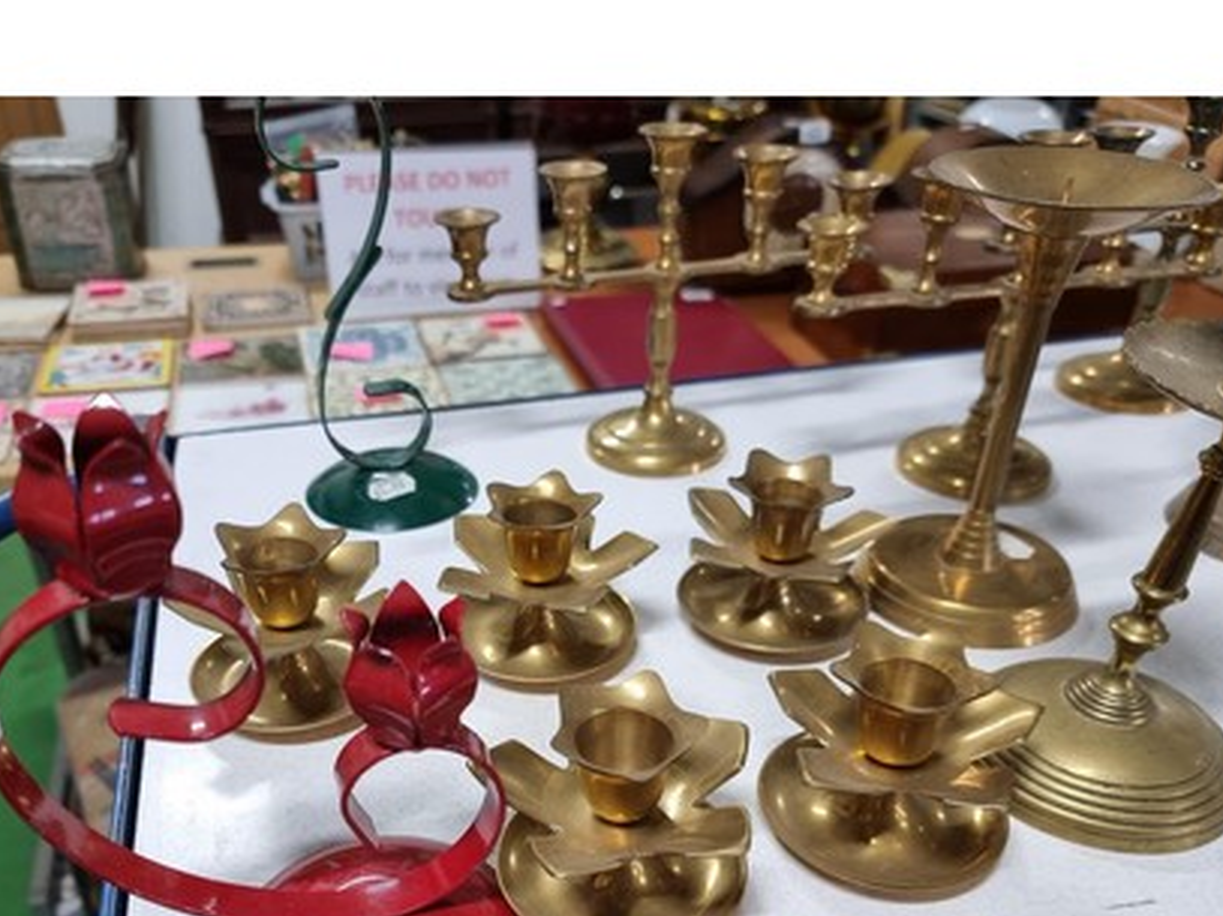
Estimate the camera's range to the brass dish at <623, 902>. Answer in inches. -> 20.8in.
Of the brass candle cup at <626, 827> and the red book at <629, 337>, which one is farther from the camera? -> The red book.
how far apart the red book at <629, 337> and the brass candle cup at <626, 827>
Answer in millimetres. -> 596mm.
